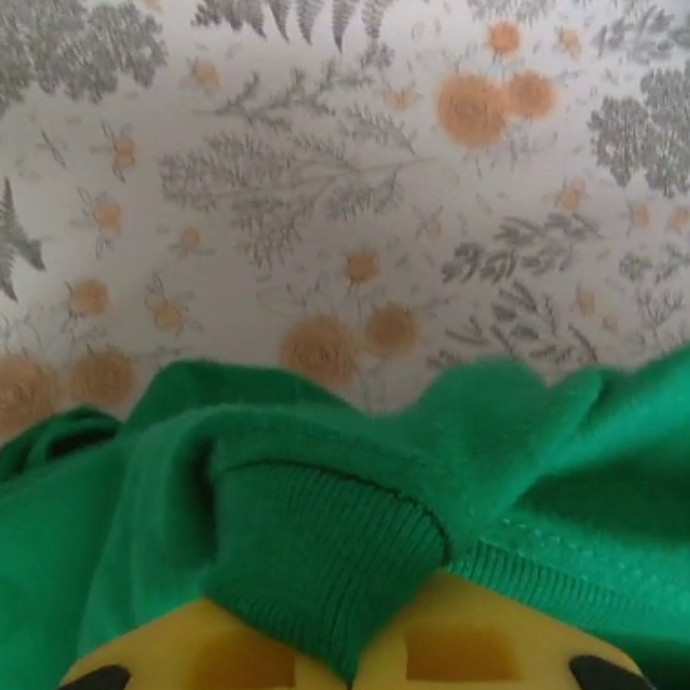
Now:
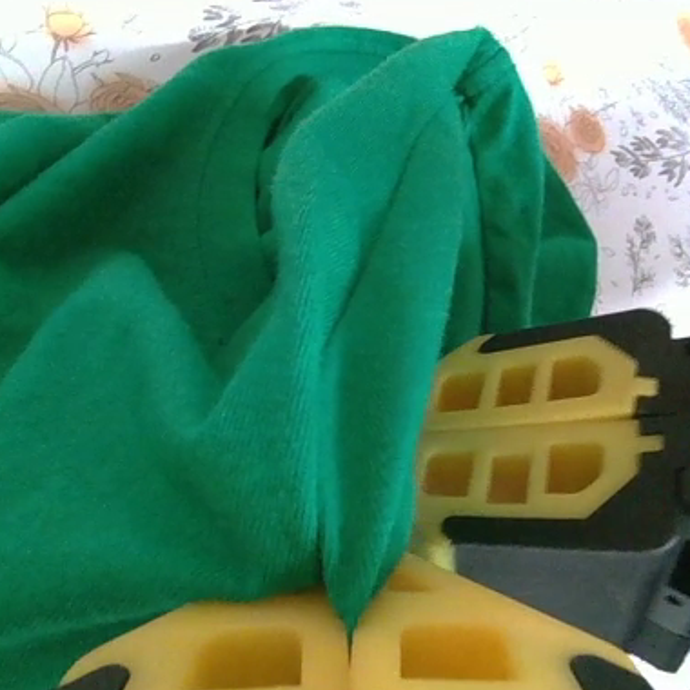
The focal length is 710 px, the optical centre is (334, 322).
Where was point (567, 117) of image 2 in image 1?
out of view
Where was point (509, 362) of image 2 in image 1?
moved
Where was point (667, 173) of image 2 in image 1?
out of view
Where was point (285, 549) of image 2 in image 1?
moved
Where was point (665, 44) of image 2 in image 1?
out of view
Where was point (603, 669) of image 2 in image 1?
on the gripper
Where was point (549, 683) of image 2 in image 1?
on the gripper
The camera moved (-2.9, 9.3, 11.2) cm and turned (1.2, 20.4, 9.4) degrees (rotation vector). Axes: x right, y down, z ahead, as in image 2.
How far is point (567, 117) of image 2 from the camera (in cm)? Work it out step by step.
Match in image 1: out of view, so can't triangulate
Depth by eye: about 38.7 cm
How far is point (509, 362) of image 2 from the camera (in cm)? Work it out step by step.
Match in image 1: it moved, so can't triangulate
Depth by eye: about 14.7 cm
